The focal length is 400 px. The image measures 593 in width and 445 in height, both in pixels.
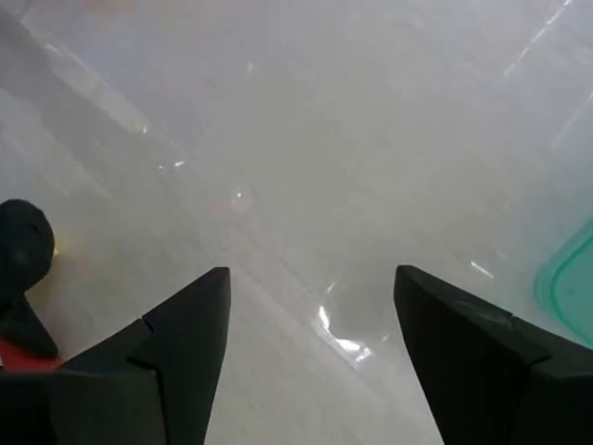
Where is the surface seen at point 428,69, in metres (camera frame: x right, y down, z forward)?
(0.092, -0.107, 0.279)

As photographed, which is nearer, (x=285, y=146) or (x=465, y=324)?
(x=465, y=324)

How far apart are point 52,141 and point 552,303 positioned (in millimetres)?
418

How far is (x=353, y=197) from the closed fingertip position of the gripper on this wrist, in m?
0.179

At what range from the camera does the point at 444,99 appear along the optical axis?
27.4cm

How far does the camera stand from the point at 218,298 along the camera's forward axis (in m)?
0.087

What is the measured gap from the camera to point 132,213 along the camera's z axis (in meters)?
0.328

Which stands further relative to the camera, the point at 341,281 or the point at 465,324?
the point at 341,281

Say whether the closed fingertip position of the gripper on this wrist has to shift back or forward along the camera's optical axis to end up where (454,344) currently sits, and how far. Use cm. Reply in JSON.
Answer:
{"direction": "back", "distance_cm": 3.1}

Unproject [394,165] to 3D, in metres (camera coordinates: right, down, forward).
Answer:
(0.067, -0.040, 0.277)

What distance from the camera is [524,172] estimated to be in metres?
0.254

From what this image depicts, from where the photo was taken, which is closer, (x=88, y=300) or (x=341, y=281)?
(x=341, y=281)

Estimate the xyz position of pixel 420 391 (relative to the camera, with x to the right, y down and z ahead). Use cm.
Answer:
(7.8, 10.6, 25.4)

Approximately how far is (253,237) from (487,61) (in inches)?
7.95

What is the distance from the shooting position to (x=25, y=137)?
37.2 centimetres

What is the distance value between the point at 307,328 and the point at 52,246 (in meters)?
0.187

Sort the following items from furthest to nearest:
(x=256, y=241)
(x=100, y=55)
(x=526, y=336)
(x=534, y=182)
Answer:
(x=100, y=55)
(x=256, y=241)
(x=534, y=182)
(x=526, y=336)

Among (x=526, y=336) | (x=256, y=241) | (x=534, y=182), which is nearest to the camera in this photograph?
(x=526, y=336)

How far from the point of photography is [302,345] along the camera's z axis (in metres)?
0.277

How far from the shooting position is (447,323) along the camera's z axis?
0.080 m

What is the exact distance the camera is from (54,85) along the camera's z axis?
0.371 m

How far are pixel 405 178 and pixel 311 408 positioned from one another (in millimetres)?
168

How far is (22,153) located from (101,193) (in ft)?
0.349

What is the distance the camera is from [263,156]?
30.4cm

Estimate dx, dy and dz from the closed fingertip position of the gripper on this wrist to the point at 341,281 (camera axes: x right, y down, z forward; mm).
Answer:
(23, 23, 166)

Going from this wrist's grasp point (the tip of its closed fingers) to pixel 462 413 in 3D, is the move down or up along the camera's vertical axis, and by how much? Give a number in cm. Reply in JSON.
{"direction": "down", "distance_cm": 1.9}

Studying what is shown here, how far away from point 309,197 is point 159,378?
238 mm
